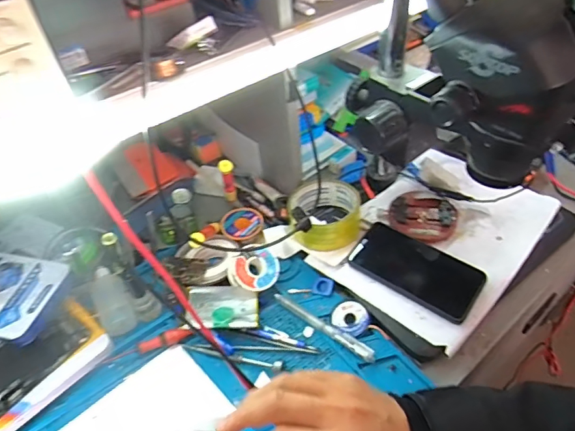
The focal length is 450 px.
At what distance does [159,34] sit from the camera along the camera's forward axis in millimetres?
437

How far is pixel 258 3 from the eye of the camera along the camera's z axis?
0.451 metres

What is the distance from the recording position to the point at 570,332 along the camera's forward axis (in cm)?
135.8

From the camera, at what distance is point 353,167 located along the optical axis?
691 millimetres

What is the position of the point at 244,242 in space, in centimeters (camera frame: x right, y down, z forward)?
(-5.5, 3.6, 59.5)

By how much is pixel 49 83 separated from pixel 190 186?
330 mm

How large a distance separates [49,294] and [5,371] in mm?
82

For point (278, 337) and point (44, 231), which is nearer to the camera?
point (278, 337)

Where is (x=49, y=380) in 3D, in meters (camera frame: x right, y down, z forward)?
(-0.234, 0.164, 0.461)

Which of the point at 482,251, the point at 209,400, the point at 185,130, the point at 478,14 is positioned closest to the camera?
the point at 478,14

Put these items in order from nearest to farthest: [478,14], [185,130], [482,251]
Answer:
[478,14] < [482,251] < [185,130]

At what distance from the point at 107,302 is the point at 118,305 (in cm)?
1.4

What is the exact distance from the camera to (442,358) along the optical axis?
45.4 cm

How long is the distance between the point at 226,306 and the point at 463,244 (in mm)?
299

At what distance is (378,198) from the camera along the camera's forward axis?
1.983 feet

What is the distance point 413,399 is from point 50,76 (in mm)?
366

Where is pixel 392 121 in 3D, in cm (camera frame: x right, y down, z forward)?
(11.5, -10.2, 47.7)

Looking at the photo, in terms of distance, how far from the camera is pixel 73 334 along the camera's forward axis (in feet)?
1.591

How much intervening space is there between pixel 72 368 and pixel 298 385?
0.285 metres

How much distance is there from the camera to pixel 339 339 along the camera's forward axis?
1.585 ft

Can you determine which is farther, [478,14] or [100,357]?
[100,357]

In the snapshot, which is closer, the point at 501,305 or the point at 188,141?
the point at 501,305

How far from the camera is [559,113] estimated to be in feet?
1.240
